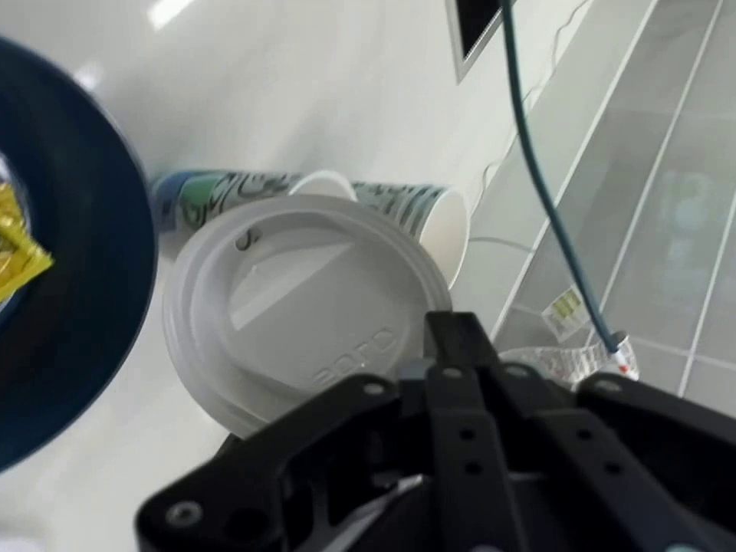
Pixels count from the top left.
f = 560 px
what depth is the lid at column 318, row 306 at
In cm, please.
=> It's roughly 18.7 centimeters from the lens.
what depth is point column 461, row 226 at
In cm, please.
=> Approximately 43.2 centimeters.
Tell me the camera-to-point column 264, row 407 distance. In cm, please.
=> Point column 264, row 407 sits about 17.0 centimeters away.
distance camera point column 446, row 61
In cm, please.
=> Around 61.3 centimeters.
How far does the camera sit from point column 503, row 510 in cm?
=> Maybe 7.8 centimeters.
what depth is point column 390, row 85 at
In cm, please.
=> Estimated at 53.4 centimeters.
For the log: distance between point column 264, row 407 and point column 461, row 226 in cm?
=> I'd say 29.2 centimeters.
